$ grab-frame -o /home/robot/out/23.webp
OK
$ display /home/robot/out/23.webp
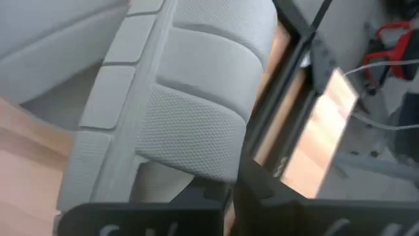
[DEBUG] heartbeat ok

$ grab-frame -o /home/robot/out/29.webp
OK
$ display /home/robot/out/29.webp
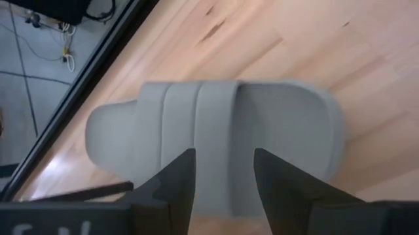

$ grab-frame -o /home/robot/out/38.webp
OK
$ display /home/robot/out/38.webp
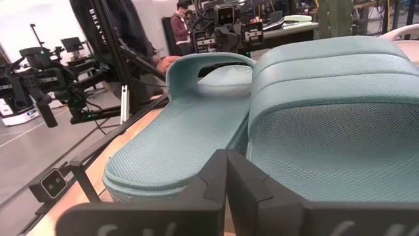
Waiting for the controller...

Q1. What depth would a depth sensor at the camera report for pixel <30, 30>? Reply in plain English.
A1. Looks like 486.6 centimetres.

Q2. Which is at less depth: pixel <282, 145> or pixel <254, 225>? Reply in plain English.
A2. Pixel <254, 225> is in front.

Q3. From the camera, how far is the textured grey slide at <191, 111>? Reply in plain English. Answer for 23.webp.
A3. I'd say 7.8 centimetres.

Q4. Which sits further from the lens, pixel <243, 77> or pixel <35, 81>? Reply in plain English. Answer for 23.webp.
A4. Pixel <35, 81>.

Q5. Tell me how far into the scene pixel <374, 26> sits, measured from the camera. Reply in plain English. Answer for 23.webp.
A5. Maybe 196.9 centimetres.

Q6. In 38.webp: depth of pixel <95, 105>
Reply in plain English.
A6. That's 88.1 centimetres.

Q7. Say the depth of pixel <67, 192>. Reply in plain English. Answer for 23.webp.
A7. It's about 7.8 centimetres away.

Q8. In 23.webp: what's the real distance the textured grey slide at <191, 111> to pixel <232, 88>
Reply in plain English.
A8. Looks like 1.8 centimetres.

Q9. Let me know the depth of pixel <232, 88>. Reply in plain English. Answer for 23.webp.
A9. Estimated at 8.1 centimetres.

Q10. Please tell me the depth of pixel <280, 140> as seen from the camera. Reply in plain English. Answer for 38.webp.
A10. It's 13.6 centimetres away.

